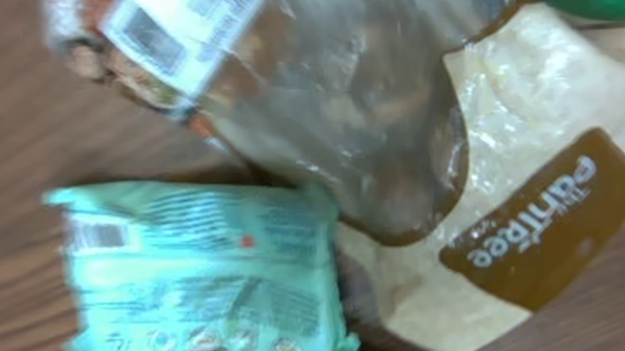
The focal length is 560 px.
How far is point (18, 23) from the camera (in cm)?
21.7
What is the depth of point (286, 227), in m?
0.209
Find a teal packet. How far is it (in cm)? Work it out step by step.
Location: (202, 276)
Endpoints: (66, 273), (335, 270)
Apparent size = √((335 − 66)² + (273 − 270)²) = 269 px
Real size ≈ 11.0 cm
Depth = focal length × real size ÷ apparent size = 560 × 11.0 ÷ 269 = 22.9 cm
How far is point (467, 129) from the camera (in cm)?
17.8
